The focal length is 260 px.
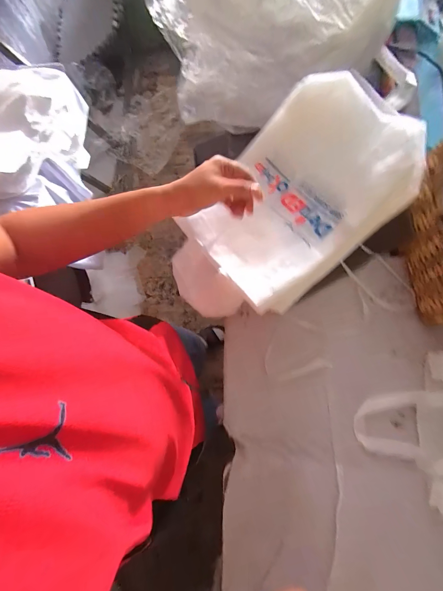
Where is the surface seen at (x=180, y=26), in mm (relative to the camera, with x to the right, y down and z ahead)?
(-114, -752, 726)

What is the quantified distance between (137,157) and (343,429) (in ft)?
5.763

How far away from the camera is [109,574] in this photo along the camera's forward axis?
0.182 meters

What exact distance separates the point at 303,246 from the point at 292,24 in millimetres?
481

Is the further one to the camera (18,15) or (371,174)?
(18,15)

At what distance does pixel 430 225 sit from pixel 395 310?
18.6 centimetres

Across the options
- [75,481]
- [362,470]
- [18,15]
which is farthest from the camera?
[18,15]

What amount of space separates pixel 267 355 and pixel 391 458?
1.004 ft

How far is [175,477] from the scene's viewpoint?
37.9 centimetres

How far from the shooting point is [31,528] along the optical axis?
0.501 ft

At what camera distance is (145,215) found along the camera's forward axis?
0.379m

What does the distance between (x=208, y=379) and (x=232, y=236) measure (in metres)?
0.926

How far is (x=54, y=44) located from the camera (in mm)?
1944

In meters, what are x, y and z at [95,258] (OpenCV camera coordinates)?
(-0.520, -0.153, 1.070)

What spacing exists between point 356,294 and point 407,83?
19.71 inches

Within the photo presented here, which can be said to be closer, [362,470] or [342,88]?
[342,88]

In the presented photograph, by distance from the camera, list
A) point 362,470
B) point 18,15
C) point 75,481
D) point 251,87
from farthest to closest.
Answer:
point 18,15, point 251,87, point 362,470, point 75,481

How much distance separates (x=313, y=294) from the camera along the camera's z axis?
622mm

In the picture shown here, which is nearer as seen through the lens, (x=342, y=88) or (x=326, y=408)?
(x=342, y=88)

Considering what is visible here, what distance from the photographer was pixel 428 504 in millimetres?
498

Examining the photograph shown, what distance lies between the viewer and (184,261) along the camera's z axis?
0.582 m

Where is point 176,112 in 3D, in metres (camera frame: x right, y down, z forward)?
(-0.300, -1.209, 1.713)

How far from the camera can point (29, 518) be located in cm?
15.5
